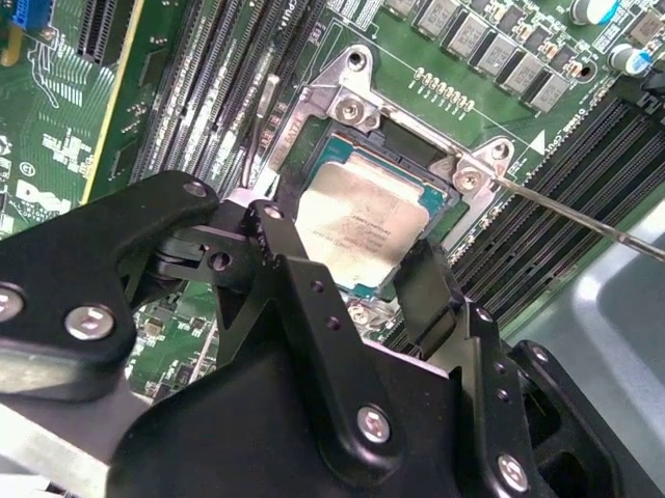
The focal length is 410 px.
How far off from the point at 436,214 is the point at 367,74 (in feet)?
0.175

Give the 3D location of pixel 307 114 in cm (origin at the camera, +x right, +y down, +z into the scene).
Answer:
(-0.8, -4.3, 13.2)

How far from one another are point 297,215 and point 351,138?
32 mm

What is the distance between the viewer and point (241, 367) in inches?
2.78

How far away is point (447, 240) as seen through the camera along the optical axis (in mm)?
156

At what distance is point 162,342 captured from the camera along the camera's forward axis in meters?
0.191

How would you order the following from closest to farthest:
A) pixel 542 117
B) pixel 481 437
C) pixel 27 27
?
pixel 481 437 < pixel 27 27 < pixel 542 117

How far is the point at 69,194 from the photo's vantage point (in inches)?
5.92

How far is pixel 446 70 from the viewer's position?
0.125 metres

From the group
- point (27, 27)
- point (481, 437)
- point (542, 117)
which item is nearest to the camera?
point (481, 437)

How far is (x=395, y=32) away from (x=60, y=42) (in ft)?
0.330

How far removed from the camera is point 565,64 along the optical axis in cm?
12.3

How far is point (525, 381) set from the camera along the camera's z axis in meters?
0.107

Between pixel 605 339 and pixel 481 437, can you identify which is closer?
pixel 481 437

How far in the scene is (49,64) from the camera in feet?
0.414

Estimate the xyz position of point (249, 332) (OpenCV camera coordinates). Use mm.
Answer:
(-19, 20, 94)

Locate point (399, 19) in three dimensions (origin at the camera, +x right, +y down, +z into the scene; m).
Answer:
(0.020, -0.066, 0.118)

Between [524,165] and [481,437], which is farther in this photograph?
[524,165]

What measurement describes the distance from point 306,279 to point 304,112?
6.8 centimetres

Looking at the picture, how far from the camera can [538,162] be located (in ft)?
0.463

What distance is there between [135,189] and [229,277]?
3.1cm
